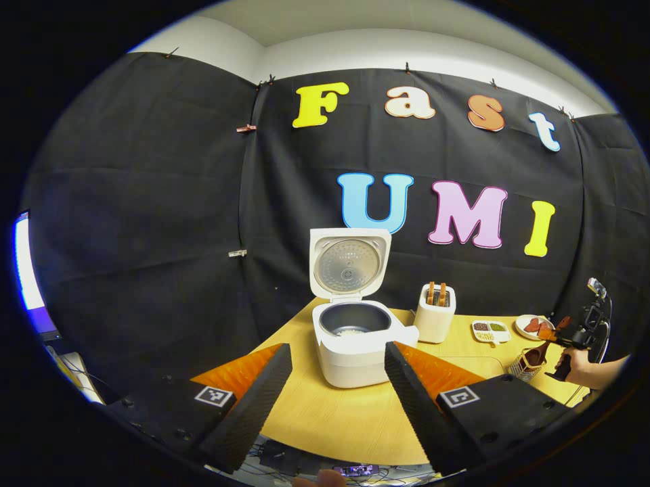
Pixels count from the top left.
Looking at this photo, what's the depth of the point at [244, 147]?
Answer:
Approx. 100.2cm
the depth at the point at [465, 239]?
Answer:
Approx. 80.1cm
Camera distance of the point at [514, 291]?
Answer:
Approx. 73.6cm
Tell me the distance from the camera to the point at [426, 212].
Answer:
Approx. 84.5cm
